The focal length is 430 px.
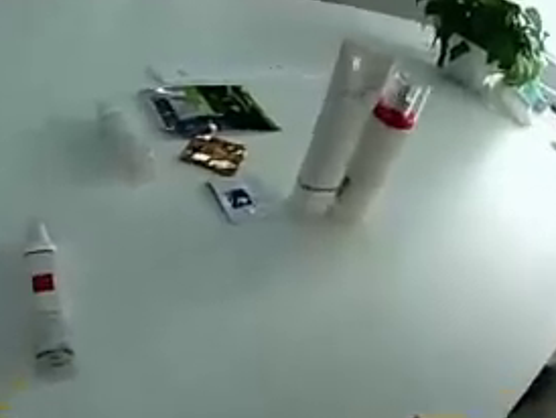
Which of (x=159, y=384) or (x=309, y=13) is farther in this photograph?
(x=309, y=13)

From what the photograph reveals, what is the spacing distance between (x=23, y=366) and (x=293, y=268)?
0.236 meters

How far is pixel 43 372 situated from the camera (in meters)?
0.236

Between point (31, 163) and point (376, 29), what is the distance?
1.166 metres

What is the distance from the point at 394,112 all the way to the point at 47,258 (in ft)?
1.044

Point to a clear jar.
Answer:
[122,132]

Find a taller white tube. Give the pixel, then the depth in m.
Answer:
[329,122], 0.374 m

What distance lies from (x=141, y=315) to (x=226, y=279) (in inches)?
3.12

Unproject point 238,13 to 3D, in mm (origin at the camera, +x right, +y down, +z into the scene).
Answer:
(-82, -468, 945)

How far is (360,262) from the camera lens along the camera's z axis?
41.0cm

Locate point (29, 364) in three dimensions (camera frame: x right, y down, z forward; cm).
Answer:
(-16.3, 10.3, 23.6)

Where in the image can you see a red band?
(43, 285)

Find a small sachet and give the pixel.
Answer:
(232, 199)

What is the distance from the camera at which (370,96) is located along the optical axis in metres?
0.363

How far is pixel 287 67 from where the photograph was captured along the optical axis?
74.1 centimetres

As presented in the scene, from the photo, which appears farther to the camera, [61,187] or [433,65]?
[433,65]

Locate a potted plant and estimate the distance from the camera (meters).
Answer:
[490, 25], 0.931 meters

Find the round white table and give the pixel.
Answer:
[230,354]

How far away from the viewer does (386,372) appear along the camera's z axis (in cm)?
32.1

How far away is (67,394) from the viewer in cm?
23.2

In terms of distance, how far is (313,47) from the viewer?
879 millimetres

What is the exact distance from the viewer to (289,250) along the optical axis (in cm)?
39.3

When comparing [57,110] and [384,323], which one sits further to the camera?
[57,110]
